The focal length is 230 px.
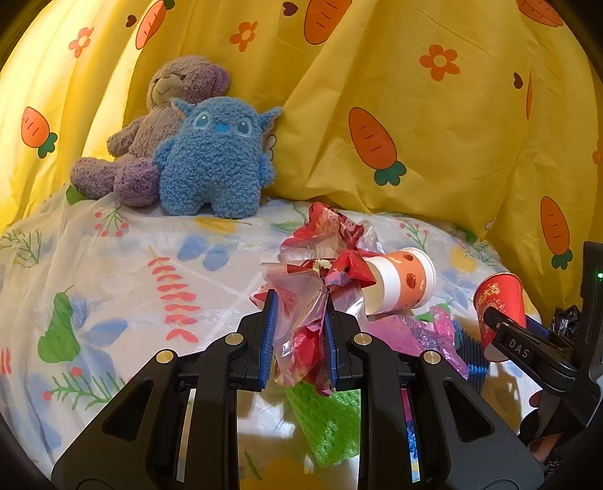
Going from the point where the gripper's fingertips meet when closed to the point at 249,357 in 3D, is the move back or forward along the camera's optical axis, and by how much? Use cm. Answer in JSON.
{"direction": "back", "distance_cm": 5.9}

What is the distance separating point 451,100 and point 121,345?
0.557 m

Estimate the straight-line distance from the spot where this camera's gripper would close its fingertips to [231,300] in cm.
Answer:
10.6

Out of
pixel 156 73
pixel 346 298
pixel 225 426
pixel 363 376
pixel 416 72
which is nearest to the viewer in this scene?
pixel 225 426

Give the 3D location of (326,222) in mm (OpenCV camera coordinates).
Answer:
(31, -20, 255)

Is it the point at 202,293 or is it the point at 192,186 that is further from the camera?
the point at 192,186

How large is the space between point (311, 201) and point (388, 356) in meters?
0.358

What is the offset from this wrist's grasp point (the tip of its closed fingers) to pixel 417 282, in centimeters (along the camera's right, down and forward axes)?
(11.6, 0.6, 7.0)

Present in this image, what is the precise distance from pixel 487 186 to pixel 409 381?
1.448 ft

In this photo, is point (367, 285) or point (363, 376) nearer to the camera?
point (363, 376)

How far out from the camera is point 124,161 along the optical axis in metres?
0.340

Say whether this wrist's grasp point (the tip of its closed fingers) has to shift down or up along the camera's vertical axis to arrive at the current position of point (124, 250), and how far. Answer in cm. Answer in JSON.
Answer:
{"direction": "up", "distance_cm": 2.2}

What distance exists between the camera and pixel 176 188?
29.7 cm

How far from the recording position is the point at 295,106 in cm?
32.0

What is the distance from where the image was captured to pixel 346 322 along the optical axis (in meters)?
0.090

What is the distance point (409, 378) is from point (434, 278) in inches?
7.20

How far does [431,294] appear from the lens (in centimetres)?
21.4

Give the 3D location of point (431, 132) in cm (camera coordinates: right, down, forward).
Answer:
(24.3, -19.7, 33.6)

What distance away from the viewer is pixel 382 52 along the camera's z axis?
296mm

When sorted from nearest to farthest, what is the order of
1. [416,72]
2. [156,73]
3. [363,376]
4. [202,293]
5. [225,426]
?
1. [225,426]
2. [363,376]
3. [202,293]
4. [416,72]
5. [156,73]

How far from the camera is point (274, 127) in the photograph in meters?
0.358

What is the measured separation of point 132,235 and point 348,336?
279 mm

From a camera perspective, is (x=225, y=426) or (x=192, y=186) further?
(x=192, y=186)

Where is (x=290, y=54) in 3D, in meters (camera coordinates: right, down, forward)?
(-0.015, -0.330, 0.311)

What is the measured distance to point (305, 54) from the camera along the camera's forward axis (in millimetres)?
315

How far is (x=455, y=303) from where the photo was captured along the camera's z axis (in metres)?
0.264

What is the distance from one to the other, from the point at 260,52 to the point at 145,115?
0.287m
